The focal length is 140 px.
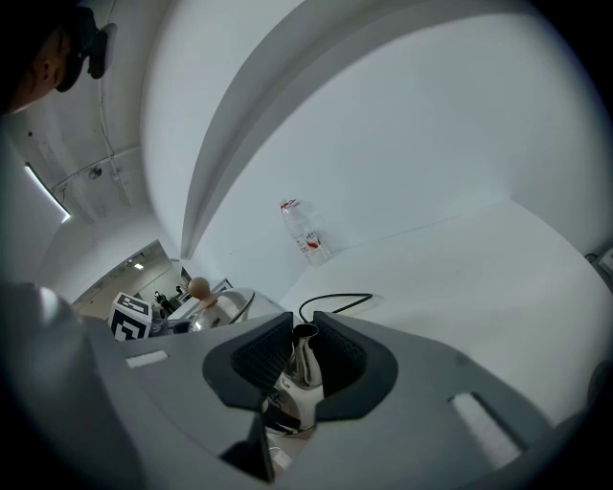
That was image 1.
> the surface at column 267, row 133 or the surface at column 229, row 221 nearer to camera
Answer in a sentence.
The surface at column 267, row 133 is nearer.
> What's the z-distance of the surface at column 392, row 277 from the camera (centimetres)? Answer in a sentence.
Its depth is about 32 cm.
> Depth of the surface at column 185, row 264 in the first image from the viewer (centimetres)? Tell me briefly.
Roughly 272 cm.
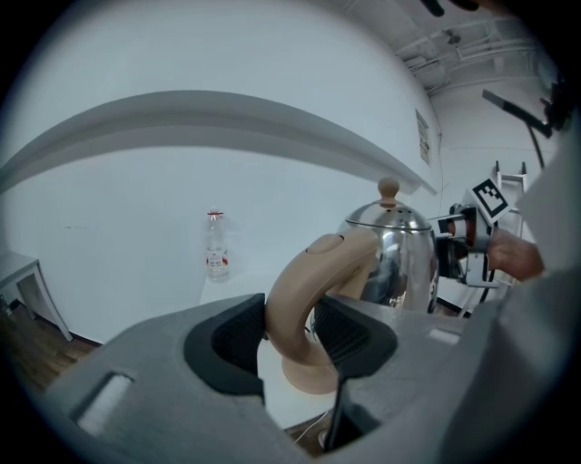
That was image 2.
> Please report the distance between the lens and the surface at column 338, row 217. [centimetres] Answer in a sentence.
I'd say 80 cm.
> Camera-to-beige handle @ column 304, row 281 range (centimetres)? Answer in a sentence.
I'd estimate 8 cm.
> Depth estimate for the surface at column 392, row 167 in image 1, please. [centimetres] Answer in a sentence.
The camera is 37 cm from the surface at column 392, row 167 in image 1.
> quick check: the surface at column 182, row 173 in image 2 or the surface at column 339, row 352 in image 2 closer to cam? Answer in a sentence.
The surface at column 339, row 352 in image 2 is the nearer one.
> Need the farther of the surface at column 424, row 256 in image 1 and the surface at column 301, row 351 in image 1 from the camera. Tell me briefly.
Probably the surface at column 424, row 256 in image 1.
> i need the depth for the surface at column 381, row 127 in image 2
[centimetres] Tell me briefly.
Close to 63 cm.
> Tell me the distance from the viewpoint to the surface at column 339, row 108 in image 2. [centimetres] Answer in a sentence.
Its depth is about 50 cm.
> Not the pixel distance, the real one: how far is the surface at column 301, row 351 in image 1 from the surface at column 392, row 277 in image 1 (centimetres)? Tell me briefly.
Somewhere around 31 cm.
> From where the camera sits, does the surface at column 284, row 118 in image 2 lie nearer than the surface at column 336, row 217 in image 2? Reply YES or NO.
YES
